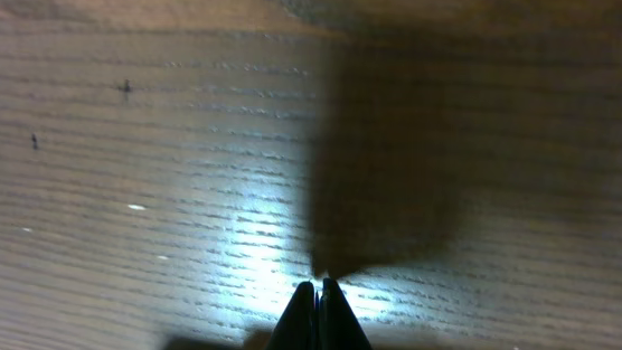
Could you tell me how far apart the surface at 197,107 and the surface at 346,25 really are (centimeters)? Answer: 4.5 centimeters
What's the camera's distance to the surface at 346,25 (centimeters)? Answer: 8.8 centimeters
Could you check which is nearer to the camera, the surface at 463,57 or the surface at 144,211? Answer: the surface at 463,57
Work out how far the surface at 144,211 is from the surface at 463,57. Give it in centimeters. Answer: 9.9 centimeters
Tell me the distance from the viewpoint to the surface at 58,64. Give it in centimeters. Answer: 10.5 centimeters
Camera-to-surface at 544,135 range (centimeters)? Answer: 8.6 centimeters
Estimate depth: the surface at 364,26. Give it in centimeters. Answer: 8.8 centimeters
